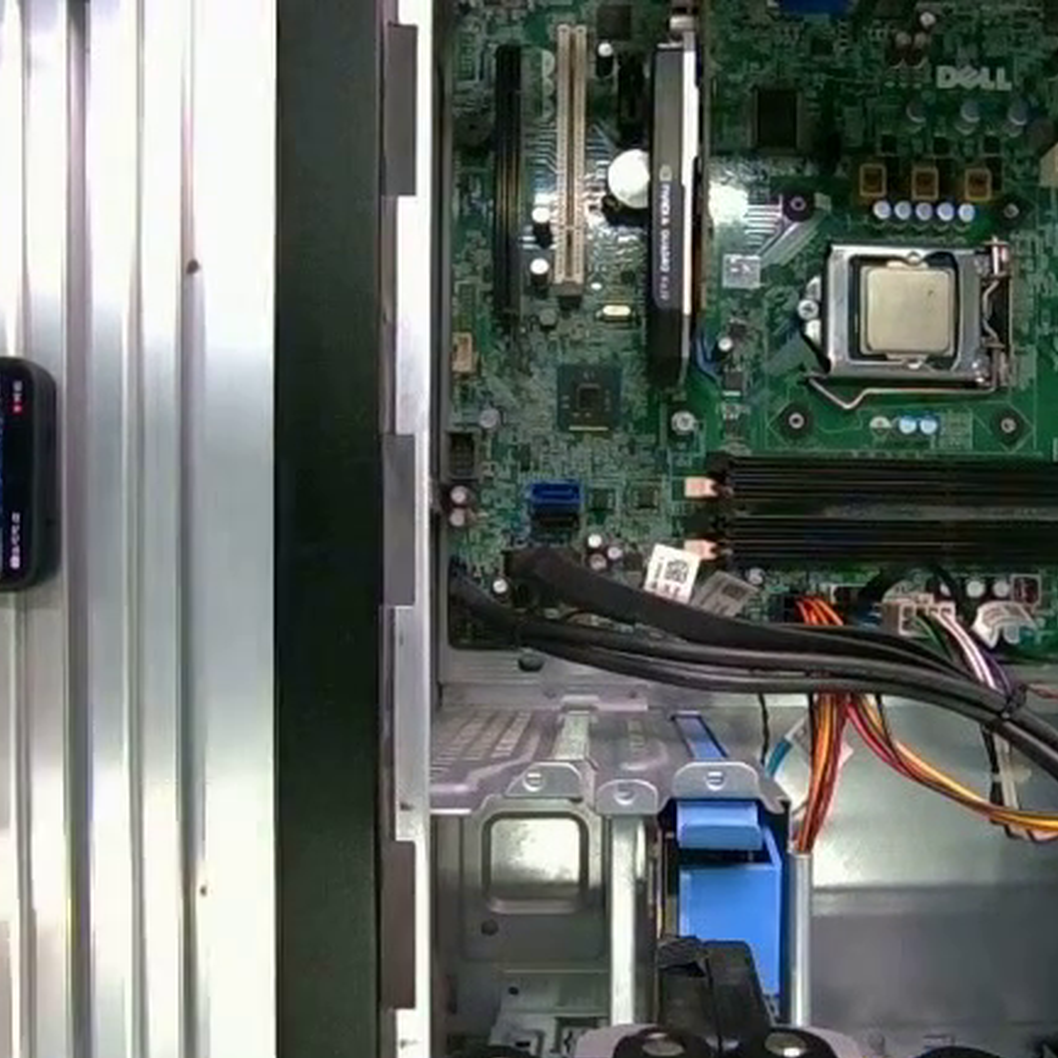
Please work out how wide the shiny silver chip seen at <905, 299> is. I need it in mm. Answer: 33 mm
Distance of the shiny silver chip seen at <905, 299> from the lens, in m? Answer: 0.329 m
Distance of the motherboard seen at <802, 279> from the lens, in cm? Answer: 33.4 cm
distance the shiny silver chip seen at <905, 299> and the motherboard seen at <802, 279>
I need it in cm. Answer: 3.6 cm
